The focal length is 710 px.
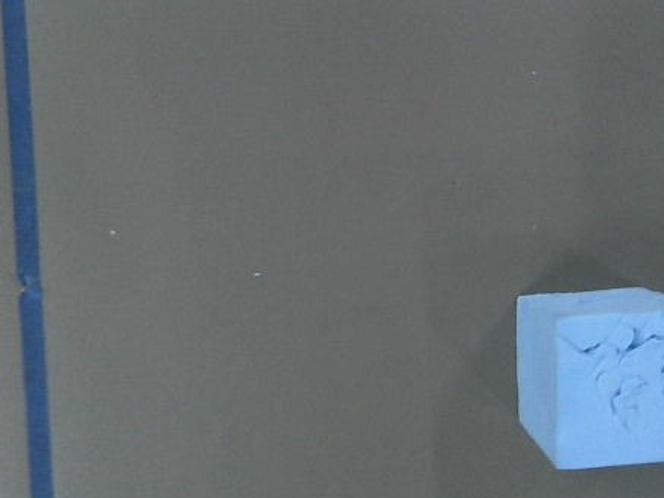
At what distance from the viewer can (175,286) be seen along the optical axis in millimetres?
323

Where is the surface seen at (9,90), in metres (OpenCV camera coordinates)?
(-0.138, -0.069, 0.318)

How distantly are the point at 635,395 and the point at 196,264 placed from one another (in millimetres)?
193

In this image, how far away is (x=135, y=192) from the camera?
320 mm

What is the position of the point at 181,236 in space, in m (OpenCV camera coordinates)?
(-0.067, -0.006, 0.322)

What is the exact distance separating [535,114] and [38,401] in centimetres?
25.8

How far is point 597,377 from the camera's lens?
0.864ft

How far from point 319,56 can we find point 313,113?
25 mm

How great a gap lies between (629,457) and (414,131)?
164 millimetres

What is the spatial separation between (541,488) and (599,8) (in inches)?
8.88

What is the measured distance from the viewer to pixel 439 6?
316 mm

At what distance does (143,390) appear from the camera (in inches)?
12.81

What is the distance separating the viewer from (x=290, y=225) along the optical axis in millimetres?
321

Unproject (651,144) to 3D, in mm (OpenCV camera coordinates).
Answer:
(148, -49, 319)

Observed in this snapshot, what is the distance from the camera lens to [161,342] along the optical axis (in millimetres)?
324

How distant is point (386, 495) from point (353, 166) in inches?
6.06

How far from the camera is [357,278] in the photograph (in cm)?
32.3

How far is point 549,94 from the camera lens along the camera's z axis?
0.318 metres
